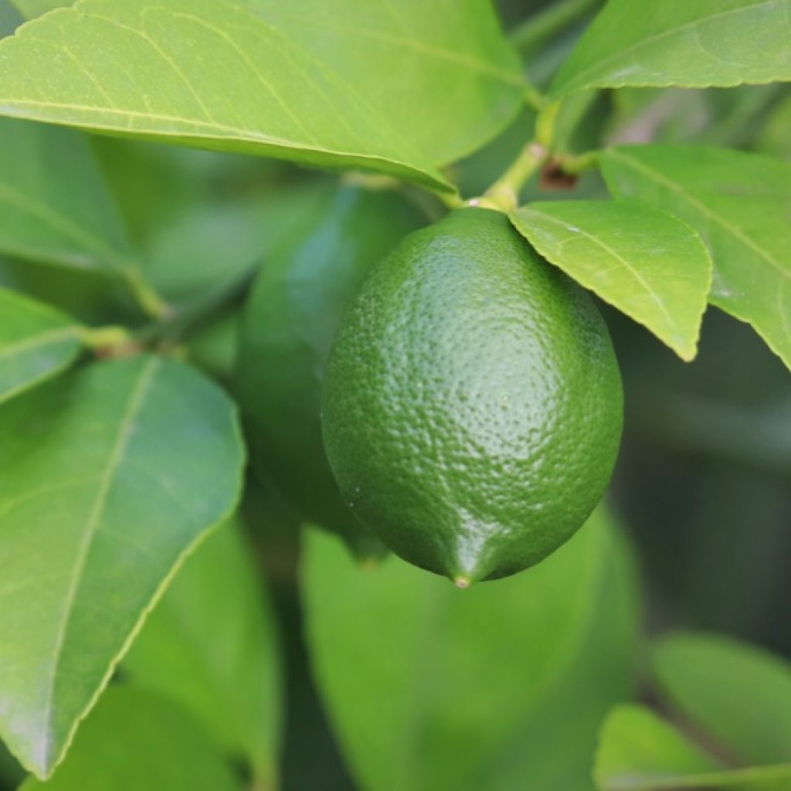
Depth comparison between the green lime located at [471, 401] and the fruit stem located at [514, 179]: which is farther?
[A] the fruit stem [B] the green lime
[A]
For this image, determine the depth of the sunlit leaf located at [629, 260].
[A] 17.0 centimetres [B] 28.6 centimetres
[B]
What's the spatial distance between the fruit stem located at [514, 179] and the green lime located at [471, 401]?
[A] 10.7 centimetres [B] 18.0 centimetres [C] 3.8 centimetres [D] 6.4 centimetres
[D]
